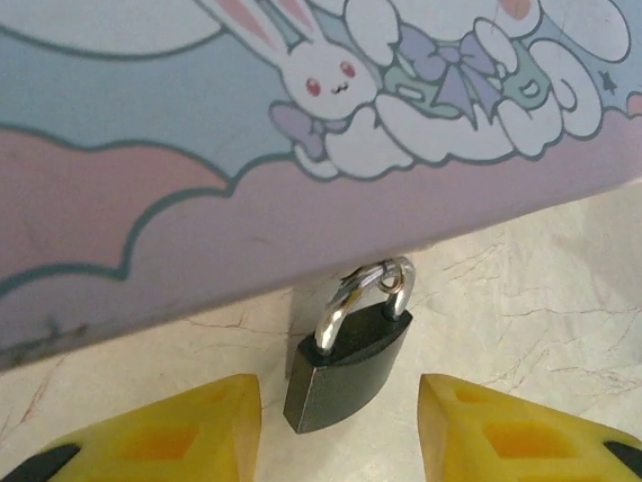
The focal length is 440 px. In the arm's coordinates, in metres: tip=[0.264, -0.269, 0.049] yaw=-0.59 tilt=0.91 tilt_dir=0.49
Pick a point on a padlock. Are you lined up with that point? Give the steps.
Padlock: pixel (348, 360)
Where the gripper would land if it went straight down: (314, 397)
Offset right in the image ≈ 0.004 m
Offset up in the image ≈ 0.007 m
Image right, in the arm's axes = (cos(yaw), sin(yaw)) = (cos(-0.59), sin(-0.59)) = (0.831, -0.556)
Image up, in the arm's axes = (-sin(yaw), cos(yaw)) = (0.556, 0.831)
Move = offset right * image right + offset up * image up = 0.004 * (0.831, -0.556) + 0.007 * (0.556, 0.831) = (0.007, 0.004) m
Goal = tip + move = (0.264, -0.269) + (0.007, 0.004) = (0.271, -0.265) m
Length of the move = sqrt(0.007^2 + 0.004^2) = 0.008 m
Lined up (within 0.02 m)? 0.008 < 0.02, so yes
